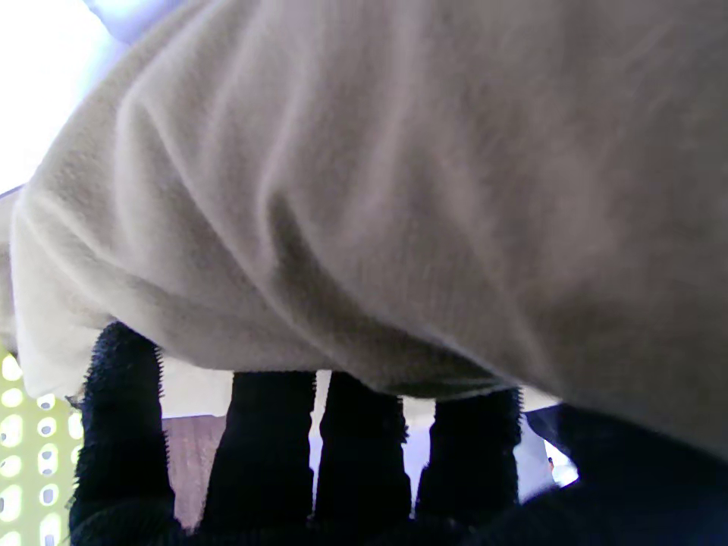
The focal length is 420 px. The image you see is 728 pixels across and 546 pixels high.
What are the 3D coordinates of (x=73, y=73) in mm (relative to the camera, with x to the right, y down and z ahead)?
(-86, -60, 119)

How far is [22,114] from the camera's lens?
0.128 meters

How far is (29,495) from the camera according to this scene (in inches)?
7.85

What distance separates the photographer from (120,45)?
11.4cm

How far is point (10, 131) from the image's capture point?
133 millimetres

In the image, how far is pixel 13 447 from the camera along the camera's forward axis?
0.667 ft

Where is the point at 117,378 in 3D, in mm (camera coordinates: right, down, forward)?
(-60, 26, 98)

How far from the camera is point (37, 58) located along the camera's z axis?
0.370 feet

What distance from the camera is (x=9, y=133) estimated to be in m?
0.133

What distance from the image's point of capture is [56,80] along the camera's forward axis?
0.120m

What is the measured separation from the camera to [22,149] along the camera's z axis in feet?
0.459
